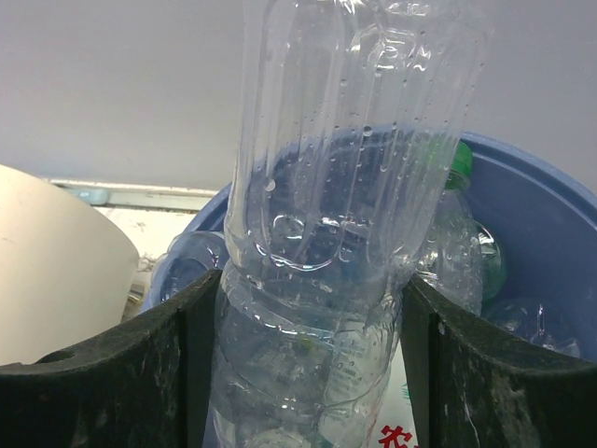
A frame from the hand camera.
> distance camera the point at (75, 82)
16.6 inches.
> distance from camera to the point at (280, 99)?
5.9 inches.
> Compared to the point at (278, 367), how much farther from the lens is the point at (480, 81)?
7.1 inches.
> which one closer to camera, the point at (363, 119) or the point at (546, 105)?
The point at (363, 119).
